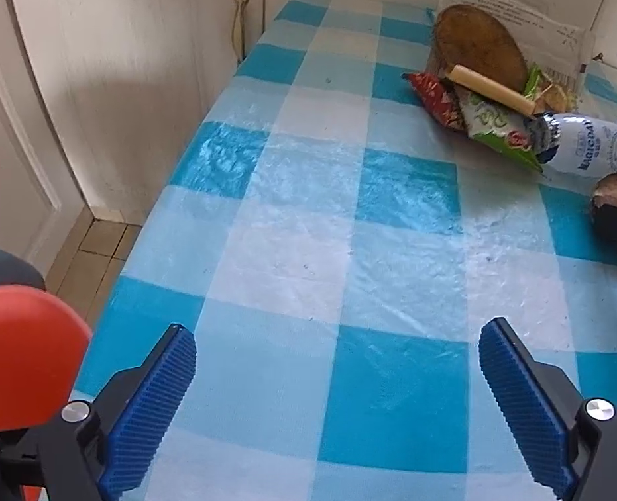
Measured from the camera, the closer of pixel column 244, row 343 and pixel column 112, row 256 is pixel column 244, row 343.
Along the camera's viewing axis, pixel column 584, row 56 is 25 cm out.
From the viewpoint of this photo, pixel column 539, row 206 is 21 cm away.
Measured point to point, pixel column 600, row 178 and pixel column 112, row 256 are 90 cm apart.
In camera coordinates, pixel column 600, row 178 has a depth of 21 cm.
Between pixel column 584, row 56 and pixel column 244, row 343, the distance is 34 cm.
Seen from the camera, pixel column 212, row 140 lies at a depth of 23 cm.
Pixel column 608, row 243 lies at roughly 20 cm from the camera.
